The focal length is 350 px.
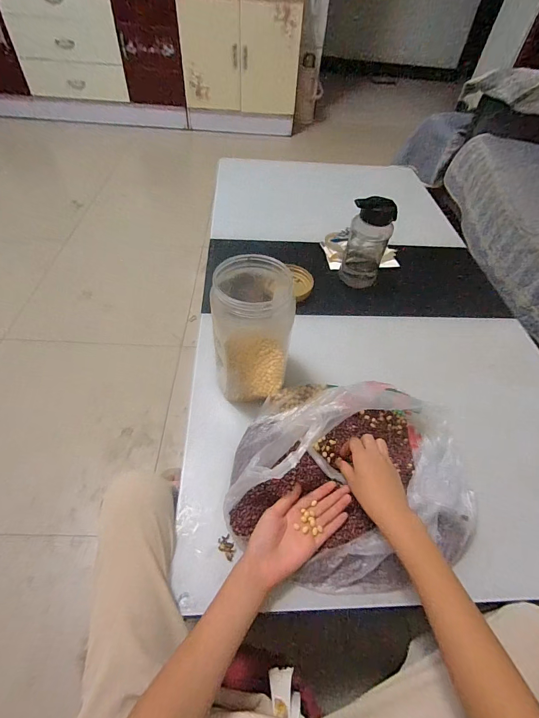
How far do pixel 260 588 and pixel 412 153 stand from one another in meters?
2.113

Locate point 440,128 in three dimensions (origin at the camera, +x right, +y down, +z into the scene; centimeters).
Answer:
(81.9, -110.4, 165.7)

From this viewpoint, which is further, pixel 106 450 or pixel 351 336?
pixel 106 450

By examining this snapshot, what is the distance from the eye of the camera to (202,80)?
2061mm

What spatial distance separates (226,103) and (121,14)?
0.660 m

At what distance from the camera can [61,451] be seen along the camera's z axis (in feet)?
2.934

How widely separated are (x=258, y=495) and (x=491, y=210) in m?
1.417

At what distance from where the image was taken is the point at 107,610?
1.256 ft

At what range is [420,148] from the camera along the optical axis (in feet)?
5.835

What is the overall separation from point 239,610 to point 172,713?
0.095 meters

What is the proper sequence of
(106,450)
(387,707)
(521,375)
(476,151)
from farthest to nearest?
1. (476,151)
2. (106,450)
3. (521,375)
4. (387,707)

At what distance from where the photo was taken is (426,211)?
41.56 inches

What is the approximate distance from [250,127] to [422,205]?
1.785 m

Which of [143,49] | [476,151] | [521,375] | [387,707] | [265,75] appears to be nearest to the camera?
[387,707]

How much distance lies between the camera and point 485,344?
727mm

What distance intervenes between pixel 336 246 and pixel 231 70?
1.957 metres

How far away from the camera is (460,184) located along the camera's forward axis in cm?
151.4

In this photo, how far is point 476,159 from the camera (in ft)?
4.683

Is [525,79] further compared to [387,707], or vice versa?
[525,79]

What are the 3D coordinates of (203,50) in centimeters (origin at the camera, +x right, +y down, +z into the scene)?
(-37.5, -174.9, 196.4)

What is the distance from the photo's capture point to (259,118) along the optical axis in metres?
2.315

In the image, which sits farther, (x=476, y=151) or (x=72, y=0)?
(x=72, y=0)

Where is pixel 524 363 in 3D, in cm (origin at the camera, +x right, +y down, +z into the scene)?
(51.2, 0.9, 69.7)
